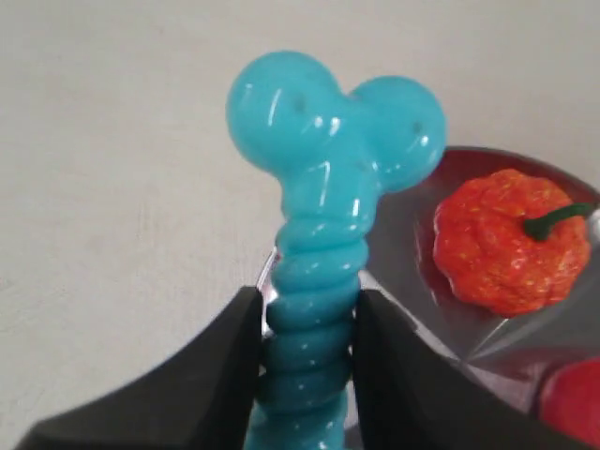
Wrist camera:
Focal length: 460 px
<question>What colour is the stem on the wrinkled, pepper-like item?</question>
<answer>Dark green</answer>
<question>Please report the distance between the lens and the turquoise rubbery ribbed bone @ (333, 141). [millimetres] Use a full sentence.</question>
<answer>In camera coordinates, the turquoise rubbery ribbed bone @ (333, 141) has a depth of 111 mm.</answer>
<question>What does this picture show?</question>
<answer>A gripper's dark fingers hold a turquoise ribbed bone-shaped toy above a pale surface, with a red pepper-like item in a grey container and another red object nearby.</answer>
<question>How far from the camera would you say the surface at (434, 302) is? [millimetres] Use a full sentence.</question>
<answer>As far as I can tell, the surface at (434, 302) is 287 mm from the camera.</answer>
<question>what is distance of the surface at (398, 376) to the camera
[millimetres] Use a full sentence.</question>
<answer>The z-distance from the camera to the surface at (398, 376) is 77 mm.</answer>
